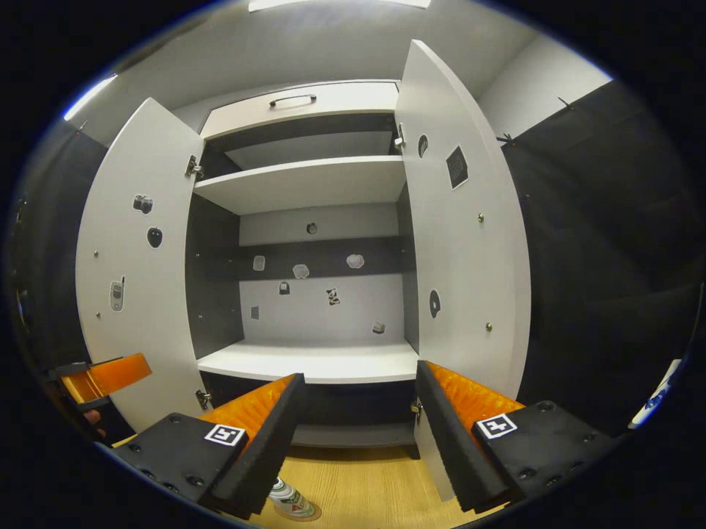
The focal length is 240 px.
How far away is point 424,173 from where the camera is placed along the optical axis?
30.6 centimetres

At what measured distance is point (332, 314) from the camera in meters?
0.697

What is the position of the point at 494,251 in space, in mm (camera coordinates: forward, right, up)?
(156, 108, 12)

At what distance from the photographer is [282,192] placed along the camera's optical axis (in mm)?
524

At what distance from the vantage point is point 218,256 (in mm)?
557

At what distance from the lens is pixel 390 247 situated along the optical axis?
70.2cm

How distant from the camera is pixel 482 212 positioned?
167 mm

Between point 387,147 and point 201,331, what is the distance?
719 mm

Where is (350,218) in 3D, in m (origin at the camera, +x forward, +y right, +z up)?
(0.706, -0.008, 0.159)

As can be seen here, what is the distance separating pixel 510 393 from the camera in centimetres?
12.2

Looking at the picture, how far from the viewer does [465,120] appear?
15.6cm

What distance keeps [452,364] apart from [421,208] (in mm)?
255

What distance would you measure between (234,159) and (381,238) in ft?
1.711

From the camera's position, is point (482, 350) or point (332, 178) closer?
point (482, 350)

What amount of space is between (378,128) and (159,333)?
67.4 centimetres

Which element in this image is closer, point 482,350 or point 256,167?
point 482,350
